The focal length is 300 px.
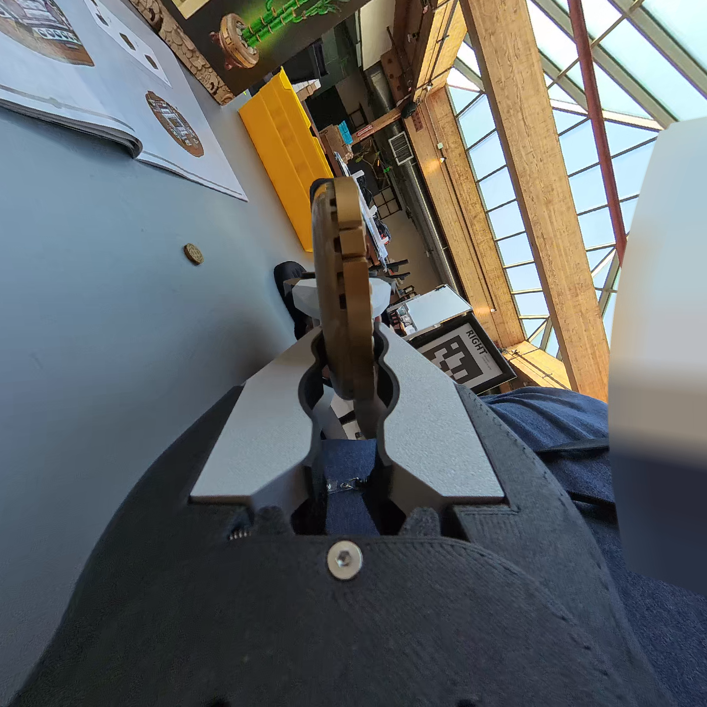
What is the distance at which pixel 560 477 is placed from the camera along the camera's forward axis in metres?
0.240

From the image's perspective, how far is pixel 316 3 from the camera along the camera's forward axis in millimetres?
368

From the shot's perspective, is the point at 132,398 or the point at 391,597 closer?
the point at 391,597

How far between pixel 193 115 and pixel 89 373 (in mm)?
352

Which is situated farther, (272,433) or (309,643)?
(272,433)

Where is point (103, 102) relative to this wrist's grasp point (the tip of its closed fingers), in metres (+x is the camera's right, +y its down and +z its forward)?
(-0.146, -0.132, 0.021)

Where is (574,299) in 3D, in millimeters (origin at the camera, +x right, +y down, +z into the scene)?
(3210, -787, 4299)

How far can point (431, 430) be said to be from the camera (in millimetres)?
79

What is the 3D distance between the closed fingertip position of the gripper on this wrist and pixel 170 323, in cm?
11.2

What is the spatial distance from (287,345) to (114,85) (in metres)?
0.239

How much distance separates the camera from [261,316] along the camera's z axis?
0.295 m

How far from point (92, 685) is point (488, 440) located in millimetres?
80

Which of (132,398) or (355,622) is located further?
(132,398)

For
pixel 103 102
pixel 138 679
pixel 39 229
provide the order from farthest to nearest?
pixel 103 102 → pixel 39 229 → pixel 138 679

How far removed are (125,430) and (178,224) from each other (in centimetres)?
16.7

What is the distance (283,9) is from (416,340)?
0.796 meters

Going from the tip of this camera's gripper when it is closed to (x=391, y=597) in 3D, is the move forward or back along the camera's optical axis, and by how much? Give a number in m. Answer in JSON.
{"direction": "back", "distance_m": 0.107}

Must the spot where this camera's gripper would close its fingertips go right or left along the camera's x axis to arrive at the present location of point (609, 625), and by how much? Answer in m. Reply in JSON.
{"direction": "right", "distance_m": 0.040}

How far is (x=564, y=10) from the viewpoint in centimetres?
451.8

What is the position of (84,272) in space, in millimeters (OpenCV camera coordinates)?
(-127, -38, 140)

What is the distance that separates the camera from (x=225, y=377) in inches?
8.12

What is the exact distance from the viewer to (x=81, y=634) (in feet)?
0.150

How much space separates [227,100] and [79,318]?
479 millimetres

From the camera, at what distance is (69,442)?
0.109 meters

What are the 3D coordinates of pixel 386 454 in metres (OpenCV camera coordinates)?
(0.008, 0.025, 0.072)

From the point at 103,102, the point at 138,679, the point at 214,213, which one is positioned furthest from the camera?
the point at 214,213

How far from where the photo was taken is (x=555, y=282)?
4253mm
